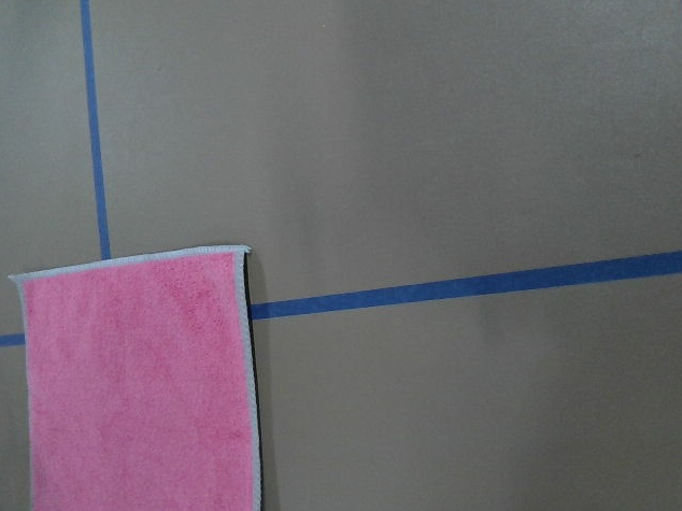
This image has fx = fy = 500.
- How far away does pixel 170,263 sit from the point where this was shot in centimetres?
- 36cm
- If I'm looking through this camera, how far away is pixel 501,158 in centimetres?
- 26cm
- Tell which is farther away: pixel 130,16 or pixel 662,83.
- pixel 130,16
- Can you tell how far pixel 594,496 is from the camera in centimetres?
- 24cm
